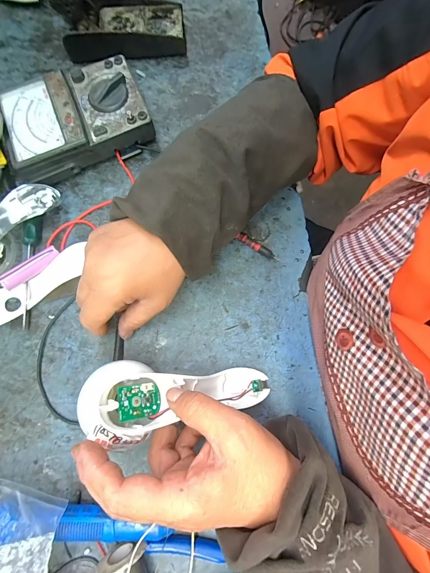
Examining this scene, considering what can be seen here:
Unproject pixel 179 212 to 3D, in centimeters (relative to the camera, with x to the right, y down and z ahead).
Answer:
(-3.0, -6.1, 23.9)

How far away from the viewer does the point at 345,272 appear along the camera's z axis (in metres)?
0.22

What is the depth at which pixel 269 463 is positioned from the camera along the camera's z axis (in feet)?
0.63

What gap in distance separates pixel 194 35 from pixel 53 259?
378 mm

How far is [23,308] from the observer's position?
306 millimetres

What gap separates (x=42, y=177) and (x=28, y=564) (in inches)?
14.50

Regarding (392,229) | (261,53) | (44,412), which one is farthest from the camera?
(261,53)

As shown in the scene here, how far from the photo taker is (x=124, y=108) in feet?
1.10

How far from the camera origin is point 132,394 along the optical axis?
0.24m

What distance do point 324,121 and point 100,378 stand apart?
1.026 feet

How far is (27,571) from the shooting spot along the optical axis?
0.669ft

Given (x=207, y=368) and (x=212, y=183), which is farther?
(x=207, y=368)

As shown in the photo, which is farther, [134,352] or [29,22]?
[29,22]

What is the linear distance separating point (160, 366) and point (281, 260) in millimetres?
183

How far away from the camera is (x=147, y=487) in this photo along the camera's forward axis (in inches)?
6.91

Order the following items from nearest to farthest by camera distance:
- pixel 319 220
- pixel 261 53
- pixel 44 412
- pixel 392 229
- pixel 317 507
pixel 317 507 < pixel 392 229 < pixel 44 412 < pixel 261 53 < pixel 319 220

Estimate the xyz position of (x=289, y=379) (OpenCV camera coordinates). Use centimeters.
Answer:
(7.8, 10.0, 30.8)

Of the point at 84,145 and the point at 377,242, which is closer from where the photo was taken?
the point at 377,242

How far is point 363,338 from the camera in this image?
0.21 metres

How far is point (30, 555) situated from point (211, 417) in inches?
6.94

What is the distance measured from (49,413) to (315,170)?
394 mm

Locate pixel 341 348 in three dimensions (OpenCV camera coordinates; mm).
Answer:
(98, 49, 228)

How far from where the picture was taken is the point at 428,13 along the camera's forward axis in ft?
0.66
